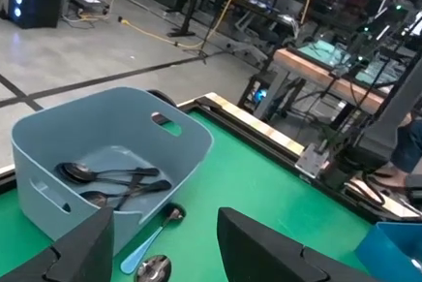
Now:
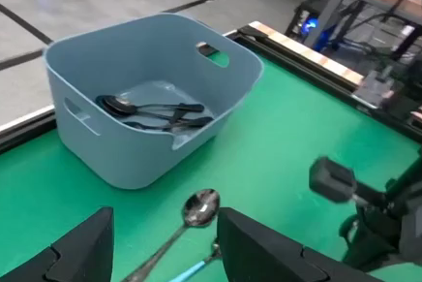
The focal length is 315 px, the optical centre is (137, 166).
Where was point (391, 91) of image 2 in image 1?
[327, 162]
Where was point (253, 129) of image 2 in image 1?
[205, 194]
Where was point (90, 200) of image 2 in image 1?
hidden
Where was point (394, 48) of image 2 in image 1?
[333, 119]
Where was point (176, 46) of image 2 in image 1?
[135, 115]
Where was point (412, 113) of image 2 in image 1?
[345, 184]
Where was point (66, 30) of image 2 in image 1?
[36, 83]
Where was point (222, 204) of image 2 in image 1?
[173, 271]
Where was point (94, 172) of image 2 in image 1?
[48, 235]
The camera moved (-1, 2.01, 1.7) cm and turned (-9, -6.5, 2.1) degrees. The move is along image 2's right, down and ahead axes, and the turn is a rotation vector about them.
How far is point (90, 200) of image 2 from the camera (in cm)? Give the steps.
Match in image 1: hidden, so can't triangulate
Depth by eye: about 36.8 cm
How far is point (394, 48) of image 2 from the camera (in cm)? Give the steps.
Match in image 1: (333, 119)
Lens distortion: small
Without the rotation = (333, 119) rotated by (9, 6.5, -2.1) degrees = (393, 51)
Disparity in y = 51 - 48 = 3 px, too small to triangulate
Depth by eye: about 268.5 cm
